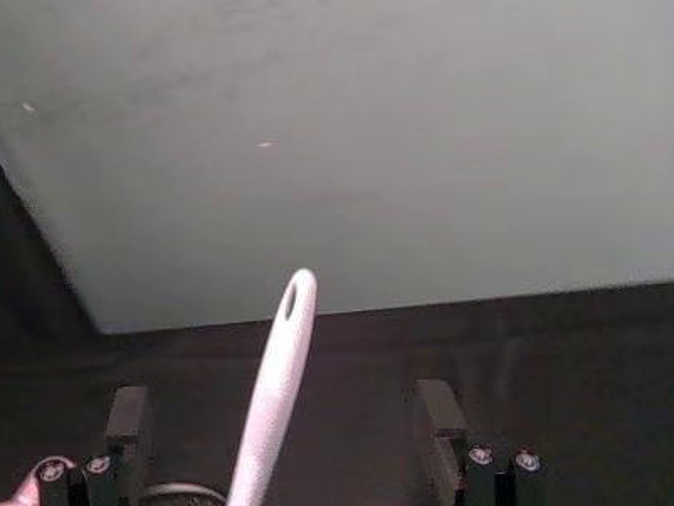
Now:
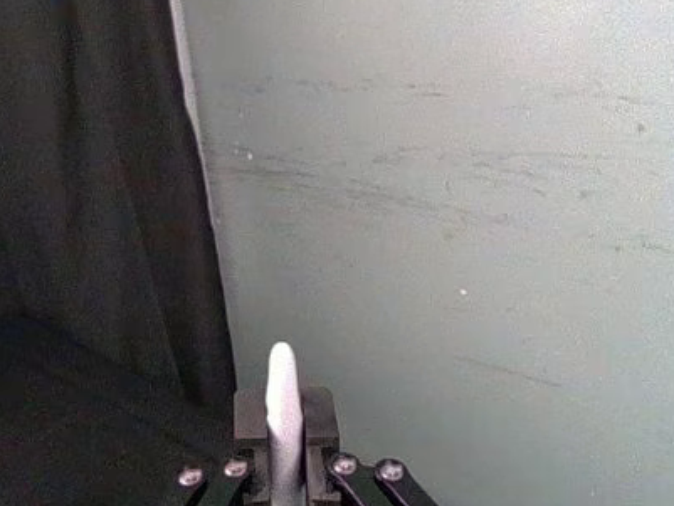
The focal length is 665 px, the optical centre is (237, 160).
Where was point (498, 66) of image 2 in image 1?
out of view
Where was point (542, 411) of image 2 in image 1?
[369, 223]
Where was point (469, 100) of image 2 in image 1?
out of view
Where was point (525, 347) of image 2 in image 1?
[333, 169]
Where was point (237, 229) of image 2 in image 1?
[46, 187]
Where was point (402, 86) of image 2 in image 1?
out of view
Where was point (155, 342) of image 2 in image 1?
[6, 336]
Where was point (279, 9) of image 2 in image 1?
out of view
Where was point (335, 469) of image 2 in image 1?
on the gripper
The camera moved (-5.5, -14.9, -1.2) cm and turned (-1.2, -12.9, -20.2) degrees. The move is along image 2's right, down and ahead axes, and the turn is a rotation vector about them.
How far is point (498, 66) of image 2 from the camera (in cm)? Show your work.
Match in image 1: out of view, so can't triangulate
Estimated depth ≈ 68.6 cm
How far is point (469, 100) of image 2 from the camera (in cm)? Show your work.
Match in image 1: out of view, so can't triangulate
Estimated depth ≈ 71.7 cm
